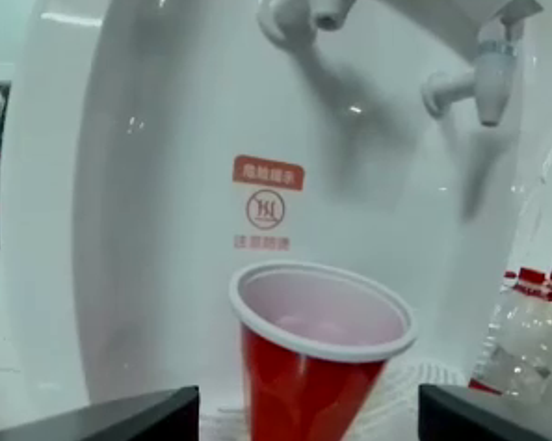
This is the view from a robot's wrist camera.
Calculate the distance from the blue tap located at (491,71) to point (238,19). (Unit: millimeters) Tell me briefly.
Going straight from the blue tap located at (491,71) to point (238,19) covers 129 mm.
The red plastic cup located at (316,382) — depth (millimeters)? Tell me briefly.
In camera coordinates, the red plastic cup located at (316,382) has a depth of 77 mm.
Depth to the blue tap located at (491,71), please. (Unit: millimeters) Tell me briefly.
The blue tap located at (491,71) appears at a camera distance of 116 mm.
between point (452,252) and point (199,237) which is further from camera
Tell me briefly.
Given point (452,252) and point (199,237), the farther one from the lens is point (452,252).
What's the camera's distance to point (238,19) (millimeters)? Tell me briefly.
The camera is separated from point (238,19) by 114 mm.
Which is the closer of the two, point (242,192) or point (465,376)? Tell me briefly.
For point (242,192) versus point (465,376), closer to the camera is point (242,192).
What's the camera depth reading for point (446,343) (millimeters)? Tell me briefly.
The camera is separated from point (446,343) by 189 mm.
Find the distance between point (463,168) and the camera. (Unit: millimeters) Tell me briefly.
Along the camera's viewing axis, point (463,168) is 178 mm out.
